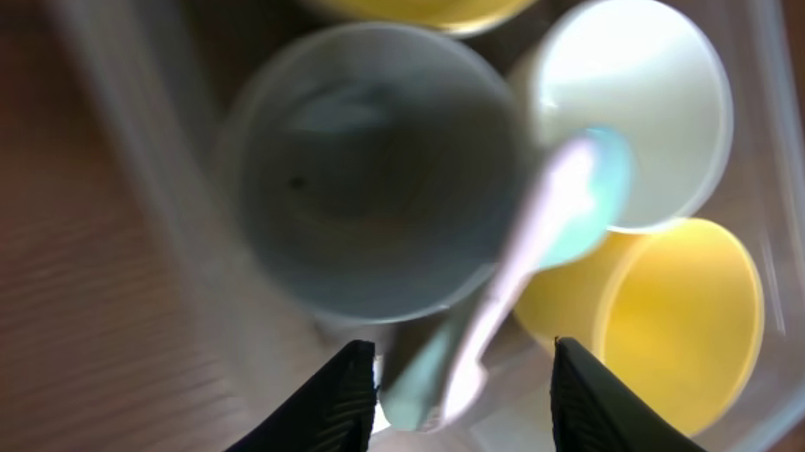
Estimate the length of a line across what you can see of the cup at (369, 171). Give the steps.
Physical size ≈ 7.4 cm
Opposite edges: (322, 313), (417, 29)
Size in pixels = √((417 − 322)² + (313 − 29)²) = 299 px
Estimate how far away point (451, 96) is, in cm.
12.8
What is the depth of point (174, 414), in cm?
17.9
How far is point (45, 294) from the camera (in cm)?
16.1
